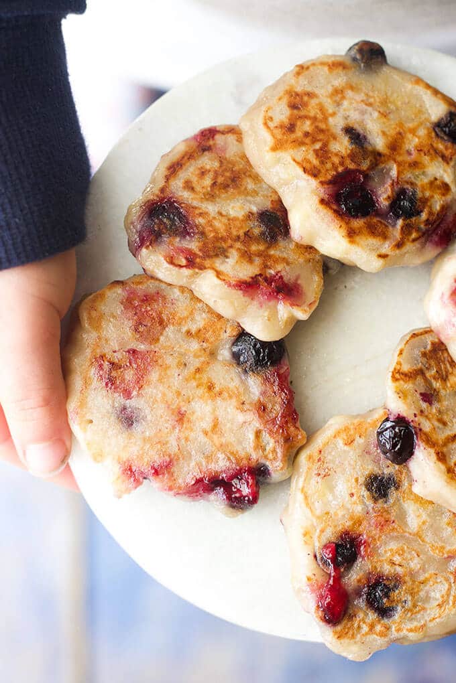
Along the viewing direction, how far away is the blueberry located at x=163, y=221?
27 cm
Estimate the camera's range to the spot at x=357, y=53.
28 cm
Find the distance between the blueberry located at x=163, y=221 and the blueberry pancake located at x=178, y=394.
4 cm
